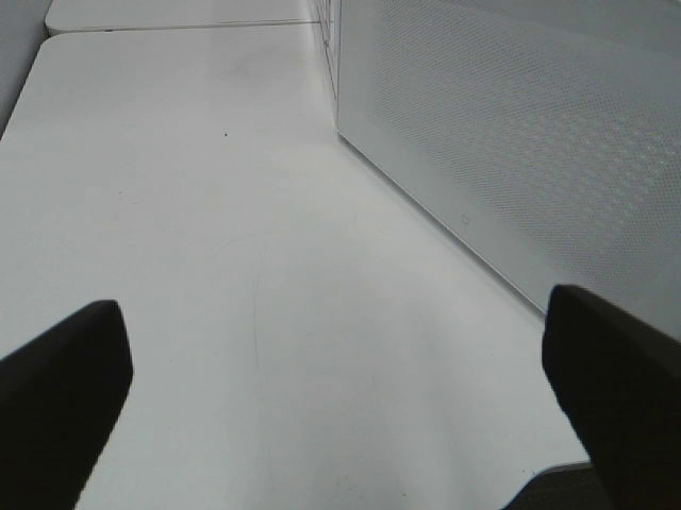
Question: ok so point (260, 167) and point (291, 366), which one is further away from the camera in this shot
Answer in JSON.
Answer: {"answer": "point (260, 167)"}

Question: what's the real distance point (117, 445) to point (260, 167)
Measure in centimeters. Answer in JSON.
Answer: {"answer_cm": 27.4}

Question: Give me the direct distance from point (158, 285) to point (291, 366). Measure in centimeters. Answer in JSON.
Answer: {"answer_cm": 13.0}

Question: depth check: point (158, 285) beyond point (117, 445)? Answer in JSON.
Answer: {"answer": true}

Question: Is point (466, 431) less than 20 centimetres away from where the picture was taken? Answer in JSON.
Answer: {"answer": false}

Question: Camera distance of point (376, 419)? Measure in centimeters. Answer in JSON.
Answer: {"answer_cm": 35.2}

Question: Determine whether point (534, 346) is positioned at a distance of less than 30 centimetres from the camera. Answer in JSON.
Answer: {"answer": false}

